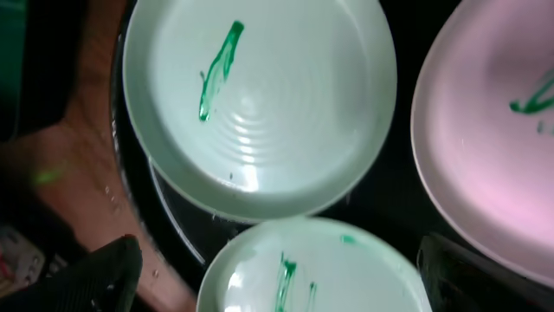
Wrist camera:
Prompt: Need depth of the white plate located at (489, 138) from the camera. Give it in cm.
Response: ~16.8 cm

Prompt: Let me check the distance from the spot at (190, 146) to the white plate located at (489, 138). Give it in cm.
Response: ~20.5 cm

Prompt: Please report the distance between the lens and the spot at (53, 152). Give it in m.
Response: ~0.298 m

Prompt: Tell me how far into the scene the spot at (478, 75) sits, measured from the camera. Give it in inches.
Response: ~6.3 in

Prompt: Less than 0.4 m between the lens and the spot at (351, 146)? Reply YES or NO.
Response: YES

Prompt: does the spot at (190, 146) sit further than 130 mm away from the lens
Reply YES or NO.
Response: YES

